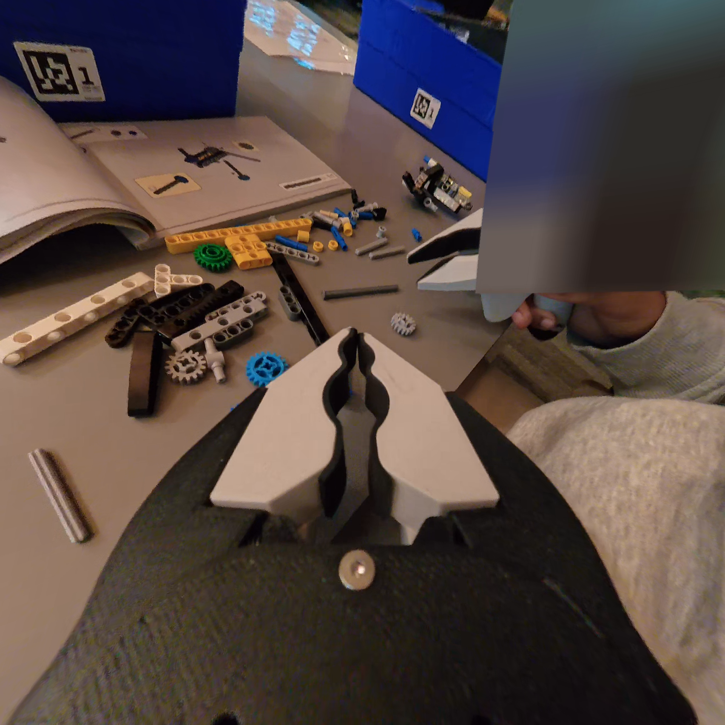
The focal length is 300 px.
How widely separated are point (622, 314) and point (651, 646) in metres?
0.196

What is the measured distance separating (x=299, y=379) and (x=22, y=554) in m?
0.110

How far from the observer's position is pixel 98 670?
0.134ft

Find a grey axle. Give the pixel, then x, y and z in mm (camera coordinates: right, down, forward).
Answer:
(59, 494), at (-109, 48, 110)

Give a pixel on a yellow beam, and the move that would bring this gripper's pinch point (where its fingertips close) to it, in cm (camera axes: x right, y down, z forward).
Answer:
(239, 233), offset (-8.4, -7.3, 5.5)

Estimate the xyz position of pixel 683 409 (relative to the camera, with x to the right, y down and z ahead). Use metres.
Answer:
(0.150, 0.022, 0.143)

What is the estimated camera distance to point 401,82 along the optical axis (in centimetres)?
41.8

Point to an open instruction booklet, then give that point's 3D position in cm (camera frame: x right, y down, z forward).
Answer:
(215, 168), at (-11.6, -15.3, 24.1)

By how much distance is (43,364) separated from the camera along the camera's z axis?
0.134 m

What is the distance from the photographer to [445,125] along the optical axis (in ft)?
1.358

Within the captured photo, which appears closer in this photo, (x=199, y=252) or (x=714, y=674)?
(x=714, y=674)

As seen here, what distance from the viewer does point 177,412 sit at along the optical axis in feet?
0.462

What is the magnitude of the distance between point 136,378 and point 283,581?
12.2cm

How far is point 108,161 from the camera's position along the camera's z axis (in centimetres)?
20.6

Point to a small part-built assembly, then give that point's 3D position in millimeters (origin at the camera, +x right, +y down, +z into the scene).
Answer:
(439, 188), at (83, -186, 325)

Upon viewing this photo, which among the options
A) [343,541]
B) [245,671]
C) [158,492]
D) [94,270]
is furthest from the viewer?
[94,270]

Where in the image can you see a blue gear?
(266, 368)

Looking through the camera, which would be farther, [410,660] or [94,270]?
[94,270]

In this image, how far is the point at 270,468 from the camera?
0.071m

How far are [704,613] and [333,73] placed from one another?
658mm

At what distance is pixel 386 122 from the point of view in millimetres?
428

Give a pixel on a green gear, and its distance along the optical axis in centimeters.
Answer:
(213,257), 18.9 centimeters

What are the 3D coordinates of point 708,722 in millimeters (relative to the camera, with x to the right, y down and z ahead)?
(83, 87, 73)
